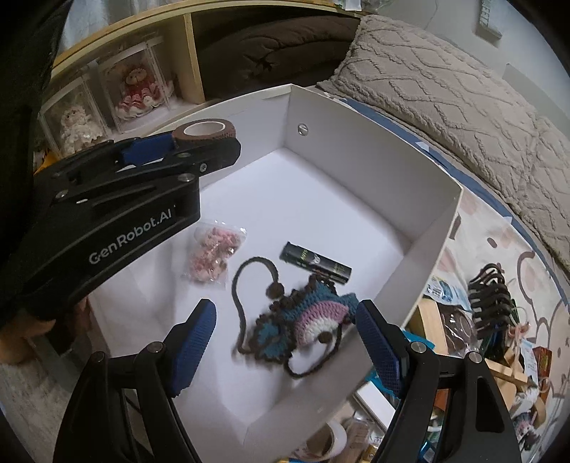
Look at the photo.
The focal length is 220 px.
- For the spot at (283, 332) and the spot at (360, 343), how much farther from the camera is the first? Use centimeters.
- 3.5cm
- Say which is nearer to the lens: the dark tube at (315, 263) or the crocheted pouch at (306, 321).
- the crocheted pouch
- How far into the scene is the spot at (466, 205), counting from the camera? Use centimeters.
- 29.7cm
